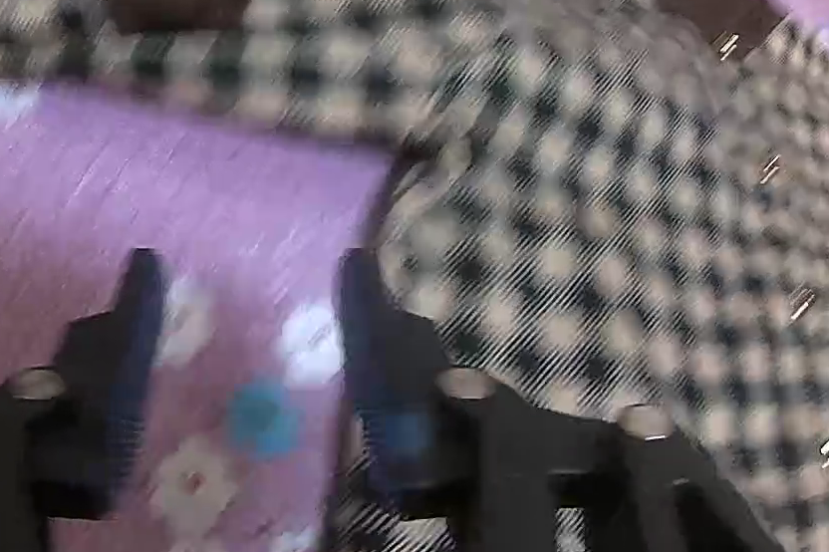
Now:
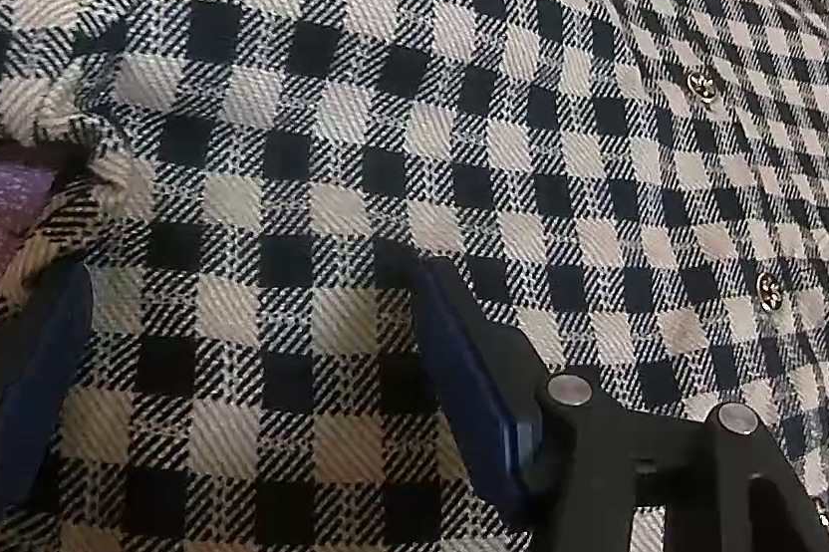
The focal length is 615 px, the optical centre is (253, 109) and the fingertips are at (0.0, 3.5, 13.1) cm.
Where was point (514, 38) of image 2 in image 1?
[649, 119]
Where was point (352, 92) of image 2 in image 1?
[557, 145]
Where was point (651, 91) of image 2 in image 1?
[729, 166]
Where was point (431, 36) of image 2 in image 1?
[603, 113]
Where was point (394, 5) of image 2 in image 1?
[584, 91]
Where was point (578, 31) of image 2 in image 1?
[689, 118]
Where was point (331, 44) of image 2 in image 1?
[549, 112]
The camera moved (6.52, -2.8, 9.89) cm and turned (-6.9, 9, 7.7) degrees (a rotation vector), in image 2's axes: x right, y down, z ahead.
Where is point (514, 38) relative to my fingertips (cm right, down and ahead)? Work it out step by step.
Same point in image 1: (649, 119)
Lens distortion: too large to triangulate
Estimated depth ≈ 17.1 cm
Right of the camera ≈ 7.8 cm
Down from the camera ≈ -2.1 cm
Offset = (right, down, depth) - fingertips = (7.8, -2.1, 17.1) - (0.0, 3.5, 13.1) = (7.8, -5.6, 4.0) cm
Between the fingers? no
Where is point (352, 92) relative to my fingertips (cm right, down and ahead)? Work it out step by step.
Same point in image 1: (557, 145)
Lens distortion: too large to triangulate
Estimated depth ≈ 15.8 cm
Right of the camera = (x - centre x) * depth / focal length = (352 - 253) * 15.8 / 615 = 2.5 cm
Down from the camera = (y - centre y) * depth / focal length = (92 - 109) * 15.8 / 615 = -0.4 cm
Offset = (right, down, depth) - fingertips = (2.5, -0.4, 15.8) - (0.0, 3.5, 13.1) = (2.5, -3.9, 2.7) cm
Between the fingers? no
